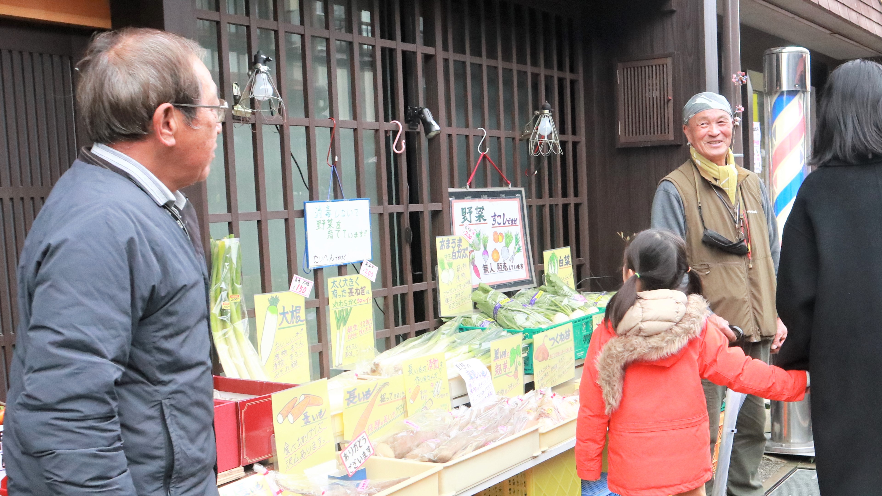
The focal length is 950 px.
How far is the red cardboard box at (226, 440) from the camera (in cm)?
360.0
